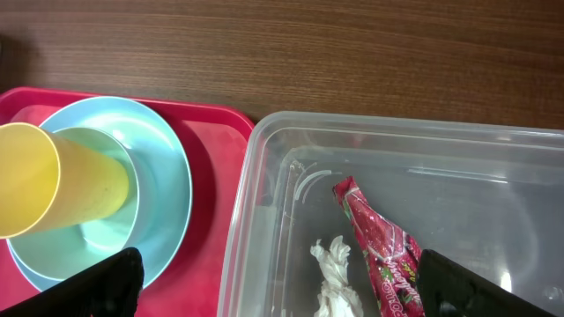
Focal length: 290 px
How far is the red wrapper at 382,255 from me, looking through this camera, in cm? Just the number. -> 21
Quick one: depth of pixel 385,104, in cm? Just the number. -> 25
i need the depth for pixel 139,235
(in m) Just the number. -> 0.23
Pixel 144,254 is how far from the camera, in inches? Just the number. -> 10
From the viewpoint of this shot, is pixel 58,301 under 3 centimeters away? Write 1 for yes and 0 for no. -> 0
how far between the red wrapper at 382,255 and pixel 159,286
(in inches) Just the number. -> 7
